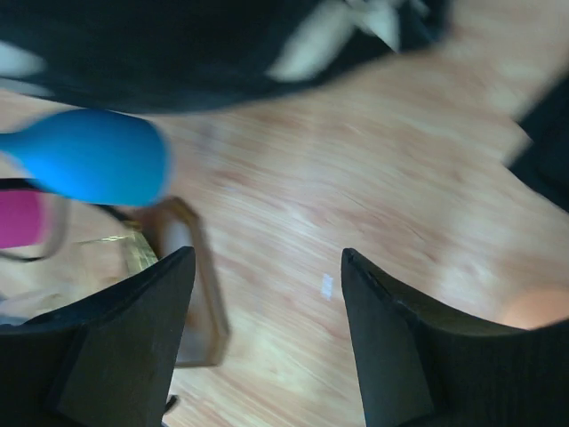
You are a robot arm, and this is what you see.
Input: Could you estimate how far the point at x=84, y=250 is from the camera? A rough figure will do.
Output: 52 cm
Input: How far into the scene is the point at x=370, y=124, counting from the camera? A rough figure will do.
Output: 33 cm
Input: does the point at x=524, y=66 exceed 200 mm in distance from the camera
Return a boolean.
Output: true
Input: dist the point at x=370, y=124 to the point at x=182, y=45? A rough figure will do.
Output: 19 cm
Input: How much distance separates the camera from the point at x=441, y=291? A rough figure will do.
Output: 32 cm
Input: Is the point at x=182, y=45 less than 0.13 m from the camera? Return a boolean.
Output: false
